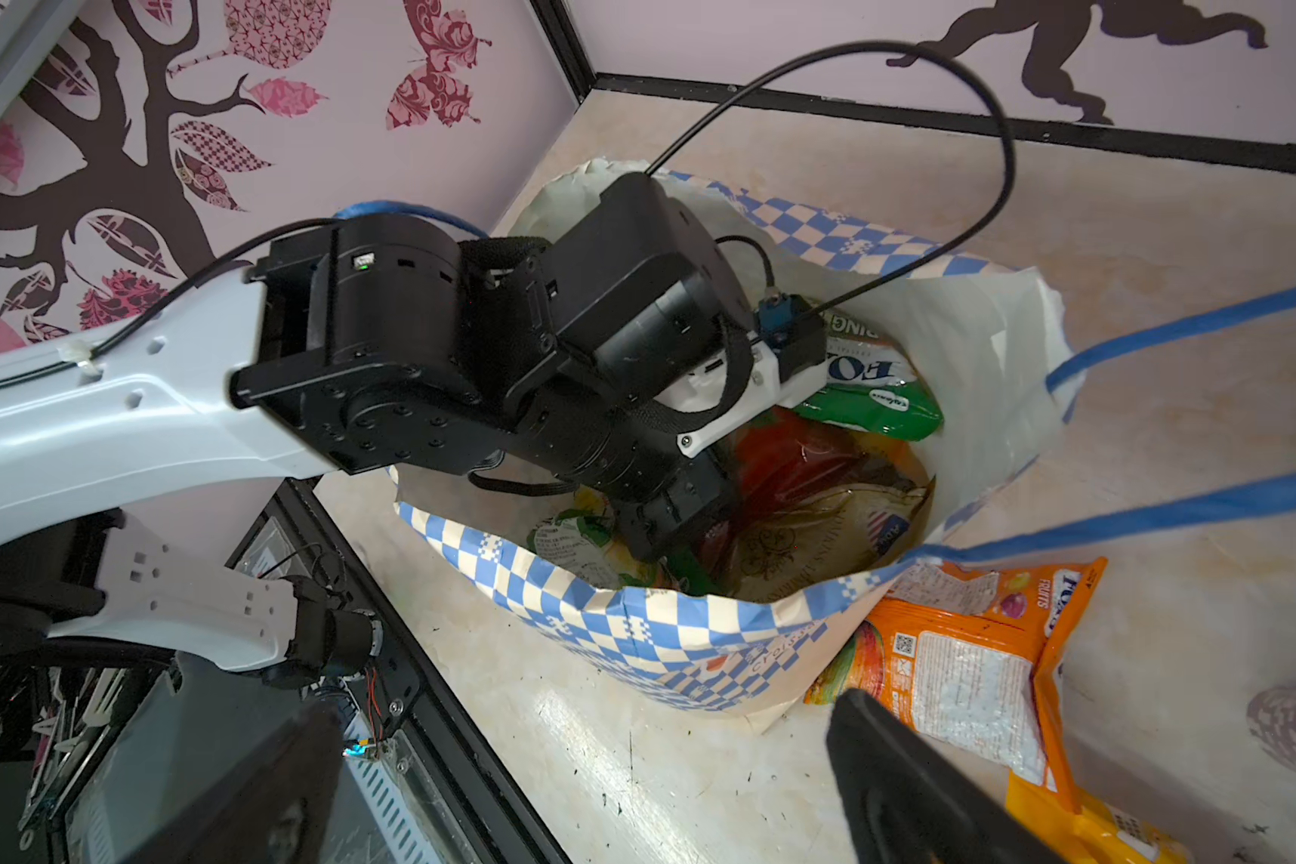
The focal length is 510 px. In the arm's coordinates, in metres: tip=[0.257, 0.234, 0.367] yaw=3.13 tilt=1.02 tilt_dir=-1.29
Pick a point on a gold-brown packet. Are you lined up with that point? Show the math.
Gold-brown packet: at (805, 542)
Where the gripper would land if lowered vertically: (790, 728)
Offset right in the picture ≈ 0.037 m
Offset up in the picture ≈ 0.096 m
Picture right, in the arm's axes = (cos(yaw), sin(yaw)) = (cos(3.13), sin(3.13)) = (-1.000, 0.012)
Picture up, in the arm's axes = (-sin(yaw), cos(yaw)) = (-0.012, -1.000)
Move = offset right × picture right + offset up × picture up = 0.037 × (-1.000, 0.012) + 0.096 × (-0.012, -1.000) = (-0.038, -0.096) m
New position = tip + move = (0.257, 0.234) + (-0.038, -0.096) = (0.219, 0.138) m
Length of the move = √((-0.038)² + (-0.096)²) = 0.103 m
Lined up (within 0.02 m)? 0.103 ≥ 0.02, so no
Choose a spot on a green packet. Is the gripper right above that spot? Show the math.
Green packet: at (874, 391)
Where the gripper would land if lowered vertically: (790, 728)
Offset right in the picture ≈ 0.092 m
Offset up in the picture ≈ 0.172 m
Picture right, in the arm's axes = (cos(yaw), sin(yaw)) = (cos(3.13), sin(3.13)) = (-1.000, 0.012)
Picture up, in the arm's axes = (-sin(yaw), cos(yaw)) = (-0.012, -1.000)
Move = offset right × picture right + offset up × picture up = 0.092 × (-1.000, 0.012) + 0.172 × (-0.012, -1.000) = (-0.094, -0.171) m
New position = tip + move = (0.257, 0.234) + (-0.094, -0.171) = (0.163, 0.063) m
Length of the move = √((-0.094)² + (-0.171)²) = 0.195 m
Lined up (within 0.02 m)? 0.195 ≥ 0.02, so no
